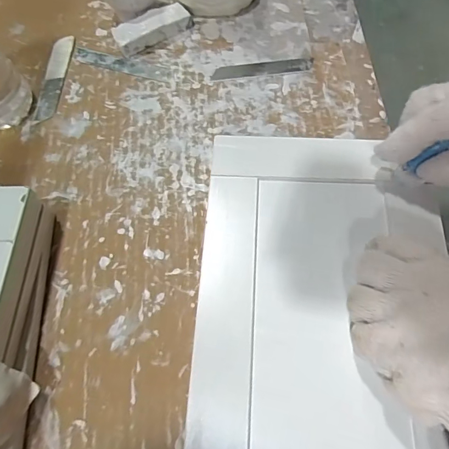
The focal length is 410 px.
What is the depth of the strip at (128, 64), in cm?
40.2
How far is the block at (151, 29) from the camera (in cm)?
41.2
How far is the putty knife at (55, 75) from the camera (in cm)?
39.5
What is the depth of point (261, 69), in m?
0.40
